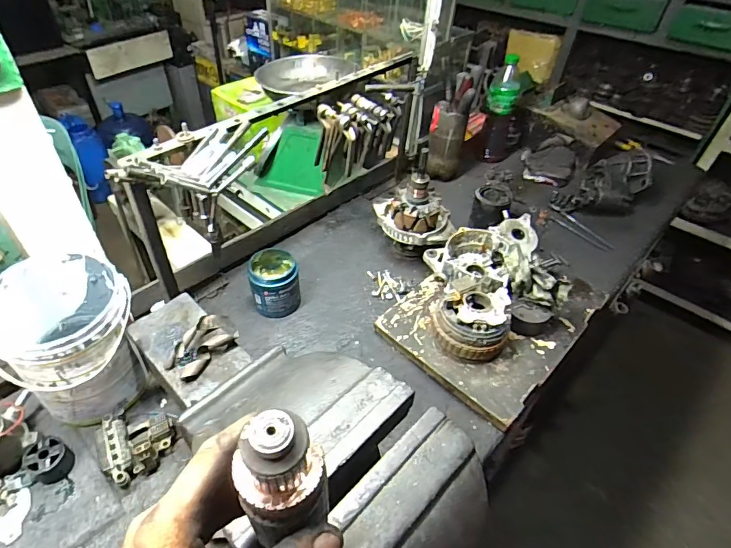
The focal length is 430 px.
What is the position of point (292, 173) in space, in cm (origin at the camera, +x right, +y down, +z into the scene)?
(-19.8, -26.5, 113.5)

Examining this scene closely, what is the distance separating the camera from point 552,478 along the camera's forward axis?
1476 mm

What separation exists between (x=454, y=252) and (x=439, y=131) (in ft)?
1.199

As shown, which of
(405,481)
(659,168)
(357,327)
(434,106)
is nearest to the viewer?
(405,481)

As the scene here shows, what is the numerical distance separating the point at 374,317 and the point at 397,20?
797mm

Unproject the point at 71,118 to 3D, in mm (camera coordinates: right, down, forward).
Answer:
(-1577, -830, 2200)

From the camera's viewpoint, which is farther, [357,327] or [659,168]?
[659,168]

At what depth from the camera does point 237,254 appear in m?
0.898

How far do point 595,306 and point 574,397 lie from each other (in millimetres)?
1001

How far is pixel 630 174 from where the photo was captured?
44.12 inches

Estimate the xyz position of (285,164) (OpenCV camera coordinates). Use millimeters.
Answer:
(-213, -286, 1123)

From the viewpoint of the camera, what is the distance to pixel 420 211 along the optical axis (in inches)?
34.05

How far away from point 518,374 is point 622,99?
71.86 inches

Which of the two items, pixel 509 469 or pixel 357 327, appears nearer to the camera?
pixel 357 327

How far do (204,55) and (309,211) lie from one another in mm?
1270

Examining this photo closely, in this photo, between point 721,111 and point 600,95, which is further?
point 600,95

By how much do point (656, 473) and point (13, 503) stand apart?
1860 mm

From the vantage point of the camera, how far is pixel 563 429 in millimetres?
1649

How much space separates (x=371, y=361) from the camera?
77.0 cm

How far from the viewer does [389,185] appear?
1170mm

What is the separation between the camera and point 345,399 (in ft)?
1.348

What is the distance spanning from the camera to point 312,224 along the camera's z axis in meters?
1.033

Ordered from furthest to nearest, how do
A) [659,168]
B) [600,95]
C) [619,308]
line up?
[600,95], [659,168], [619,308]
